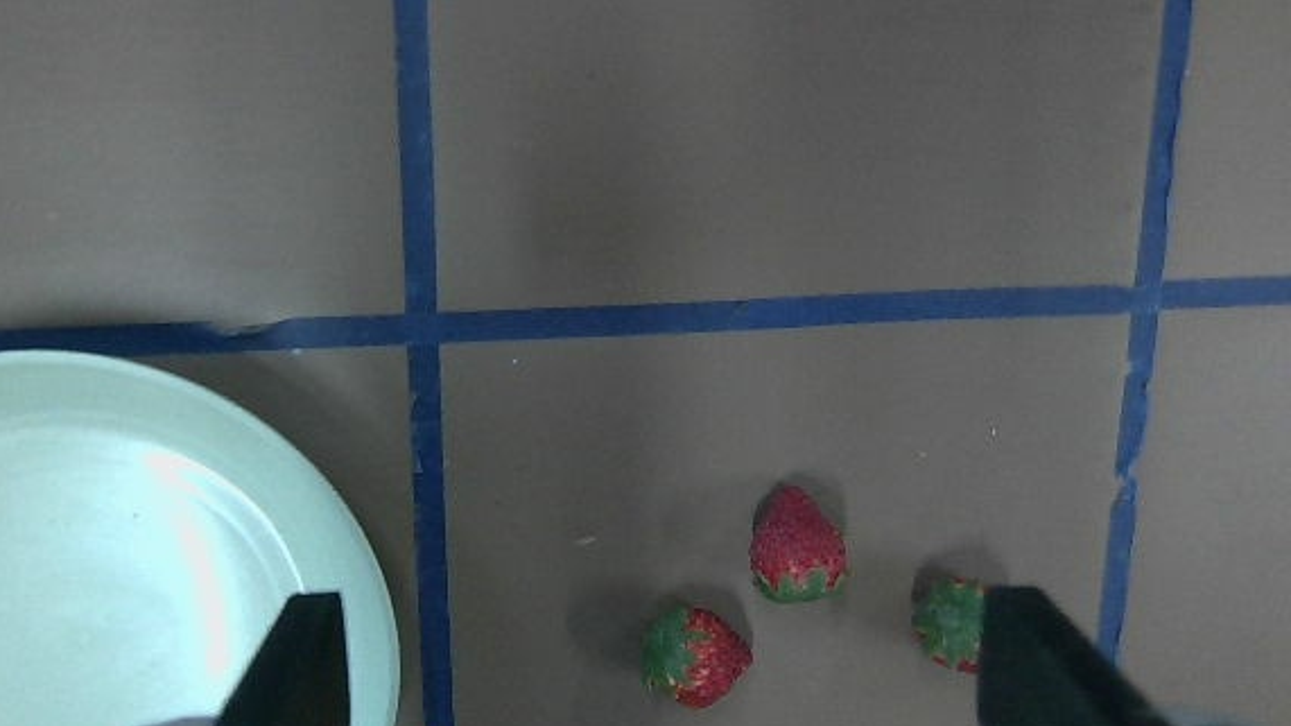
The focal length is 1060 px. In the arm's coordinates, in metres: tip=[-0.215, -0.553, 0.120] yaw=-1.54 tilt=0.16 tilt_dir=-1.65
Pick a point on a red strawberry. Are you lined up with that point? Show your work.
Red strawberry: pixel (695, 654)
Where the gripper would land: (556, 385)
Offset right in the picture ~ 0.037 m
Offset up in the picture ~ -0.080 m
Picture right, in the arm's axes = (cos(yaw), sin(yaw)) = (cos(-1.54), sin(-1.54)) = (0.031, -1.000)
Picture up, in the arm's axes = (-sin(yaw), cos(yaw)) = (1.000, 0.031)
Move = offset right * picture right + offset up * picture up = 0.037 * (0.031, -1.000) + (-0.080) * (1.000, 0.031) = (-0.079, -0.039) m
Goal = tip + move = (-0.215, -0.553) + (-0.079, -0.039) = (-0.294, -0.592) m
Distance to move = sqrt((-0.079)**2 + (-0.039)**2) = 0.088 m
Lined up (within 0.02 m)? 0.088 >= 0.02, so no
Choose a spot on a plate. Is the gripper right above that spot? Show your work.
Plate: pixel (82, 534)
Where the gripper would land: (556, 385)
Offset right in the picture ~ -0.129 m
Offset up in the picture ~ -0.033 m
Picture right, in the arm's axes = (cos(yaw), sin(yaw)) = (cos(-1.54), sin(-1.54)) = (0.031, -1.000)
Picture up, in the arm's axes = (-sin(yaw), cos(yaw)) = (1.000, 0.031)
Move = offset right * picture right + offset up * picture up = -0.129 * (0.031, -1.000) + (-0.033) * (1.000, 0.031) = (-0.037, 0.128) m
Goal = tip + move = (-0.215, -0.553) + (-0.037, 0.128) = (-0.252, -0.425) m
Distance to move = sqrt((-0.037)**2 + 0.128**2) = 0.133 m
Lined up (within 0.02 m)? 0.133 >= 0.02, so no
